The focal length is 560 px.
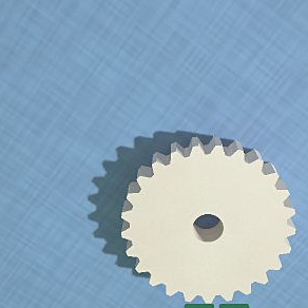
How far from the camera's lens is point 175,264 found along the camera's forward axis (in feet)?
0.531

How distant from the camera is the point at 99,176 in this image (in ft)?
0.535

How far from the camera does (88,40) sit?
0.151 metres

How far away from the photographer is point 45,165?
0.533 ft

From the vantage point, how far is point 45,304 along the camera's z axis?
0.178 meters

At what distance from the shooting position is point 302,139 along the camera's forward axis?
157mm

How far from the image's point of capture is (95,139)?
16.0 centimetres
